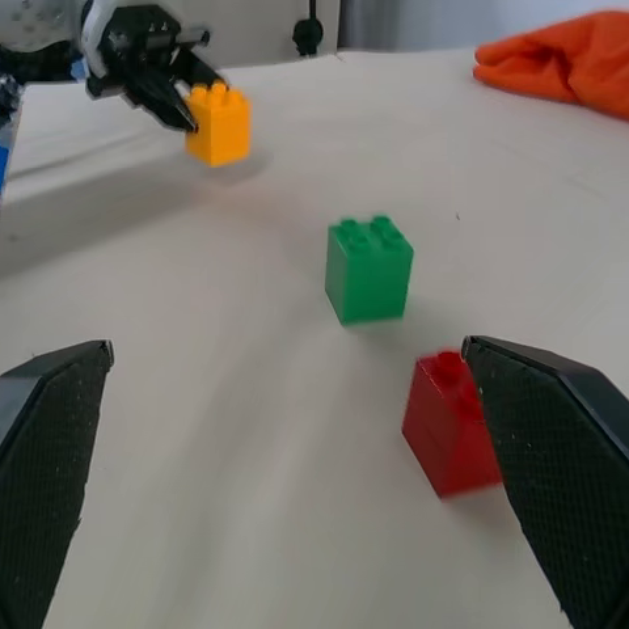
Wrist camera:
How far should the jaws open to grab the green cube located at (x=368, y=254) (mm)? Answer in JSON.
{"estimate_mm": 40}
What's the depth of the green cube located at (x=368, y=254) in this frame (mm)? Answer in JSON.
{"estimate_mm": 226}
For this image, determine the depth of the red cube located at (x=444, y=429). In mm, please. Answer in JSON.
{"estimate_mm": 163}
